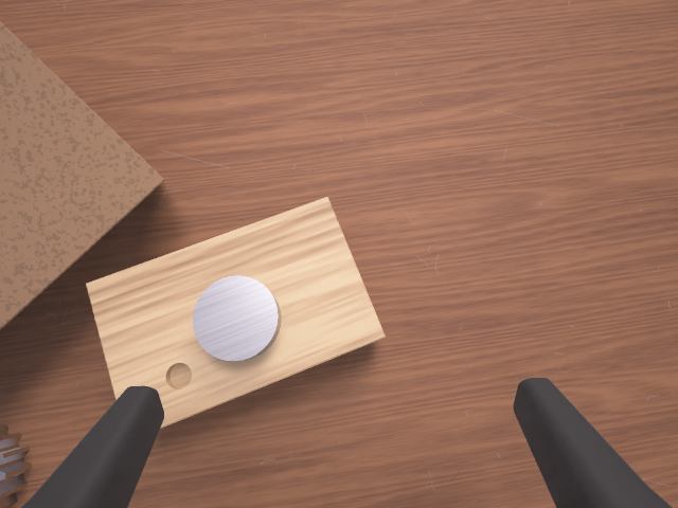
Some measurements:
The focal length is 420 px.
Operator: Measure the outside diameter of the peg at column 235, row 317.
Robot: 0.029 metres
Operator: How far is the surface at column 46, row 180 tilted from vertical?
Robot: 59 deg
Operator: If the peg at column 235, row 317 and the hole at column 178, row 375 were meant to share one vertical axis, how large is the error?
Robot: 0.028 metres
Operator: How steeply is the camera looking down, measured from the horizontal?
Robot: 76 deg
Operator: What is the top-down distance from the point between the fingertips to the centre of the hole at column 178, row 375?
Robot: 0.054 metres
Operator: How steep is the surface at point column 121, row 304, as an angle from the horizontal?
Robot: 0 deg
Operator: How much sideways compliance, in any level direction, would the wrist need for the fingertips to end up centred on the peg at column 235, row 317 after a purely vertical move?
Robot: 0.040 metres
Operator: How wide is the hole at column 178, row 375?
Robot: 0.009 metres
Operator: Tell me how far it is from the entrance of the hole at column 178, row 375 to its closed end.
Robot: 0.004 metres
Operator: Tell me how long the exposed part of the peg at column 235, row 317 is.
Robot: 0.010 metres
